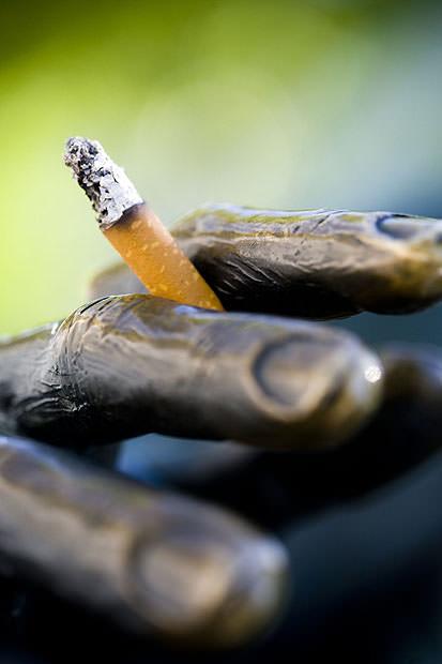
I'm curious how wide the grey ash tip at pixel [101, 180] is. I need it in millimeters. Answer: About 7 mm.
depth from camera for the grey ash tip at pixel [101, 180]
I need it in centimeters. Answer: 15.3 cm.
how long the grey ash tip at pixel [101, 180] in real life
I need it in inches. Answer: 0.6 in, roughly.
